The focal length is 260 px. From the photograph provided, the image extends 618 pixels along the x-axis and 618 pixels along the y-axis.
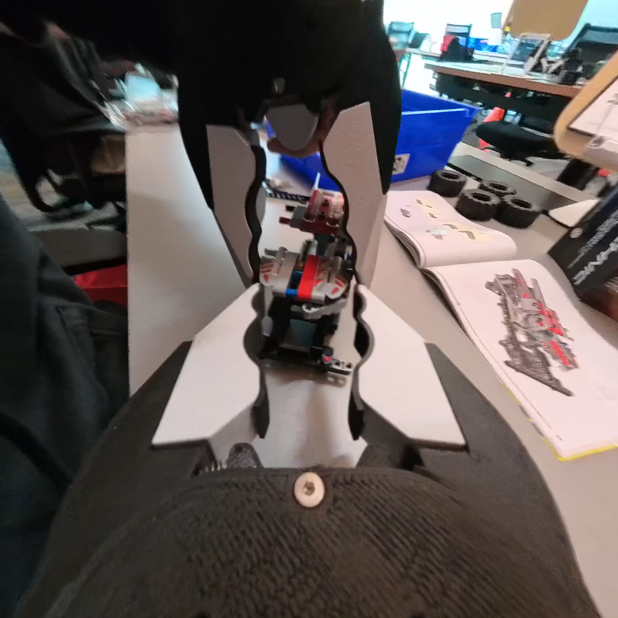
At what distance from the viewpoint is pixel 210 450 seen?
63 millimetres

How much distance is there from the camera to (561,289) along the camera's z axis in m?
0.27

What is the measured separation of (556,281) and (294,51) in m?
0.35

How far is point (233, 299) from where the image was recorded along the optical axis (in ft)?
0.79

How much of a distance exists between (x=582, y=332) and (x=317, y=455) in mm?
271

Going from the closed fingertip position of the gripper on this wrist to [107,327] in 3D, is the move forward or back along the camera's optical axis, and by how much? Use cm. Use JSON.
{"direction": "forward", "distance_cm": 8.5}

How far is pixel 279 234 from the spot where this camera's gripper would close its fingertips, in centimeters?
18.6

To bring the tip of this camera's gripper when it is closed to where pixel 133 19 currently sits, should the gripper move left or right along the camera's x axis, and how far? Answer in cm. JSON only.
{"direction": "left", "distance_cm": 11.4}

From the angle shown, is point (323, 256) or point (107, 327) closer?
point (323, 256)

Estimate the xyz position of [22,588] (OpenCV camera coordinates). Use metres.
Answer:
(-0.131, 0.128, 0.118)

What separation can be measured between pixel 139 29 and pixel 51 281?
0.631 ft

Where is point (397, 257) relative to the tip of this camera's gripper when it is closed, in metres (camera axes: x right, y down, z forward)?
(0.103, -0.046, 0.151)

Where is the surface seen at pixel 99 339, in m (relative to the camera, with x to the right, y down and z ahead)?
(-0.184, 0.027, 0.228)

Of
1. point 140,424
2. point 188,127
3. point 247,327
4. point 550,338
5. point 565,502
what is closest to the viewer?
point 140,424

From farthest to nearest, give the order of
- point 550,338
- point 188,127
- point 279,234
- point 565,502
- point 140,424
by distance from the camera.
1. point 279,234
2. point 550,338
3. point 565,502
4. point 188,127
5. point 140,424

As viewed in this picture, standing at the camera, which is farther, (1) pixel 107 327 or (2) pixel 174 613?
(1) pixel 107 327

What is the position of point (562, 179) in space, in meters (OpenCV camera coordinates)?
(0.670, -0.342, 0.686)

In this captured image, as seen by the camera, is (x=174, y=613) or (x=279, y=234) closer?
(x=174, y=613)

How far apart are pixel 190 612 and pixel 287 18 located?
171 millimetres

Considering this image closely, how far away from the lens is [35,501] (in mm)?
132

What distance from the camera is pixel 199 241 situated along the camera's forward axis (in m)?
0.30

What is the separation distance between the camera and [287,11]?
3.98 inches

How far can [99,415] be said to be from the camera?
18.1cm

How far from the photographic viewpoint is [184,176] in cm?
40.7

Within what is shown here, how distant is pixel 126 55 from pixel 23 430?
0.26 m

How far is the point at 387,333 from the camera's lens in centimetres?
9.5

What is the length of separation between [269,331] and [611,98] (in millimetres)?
496
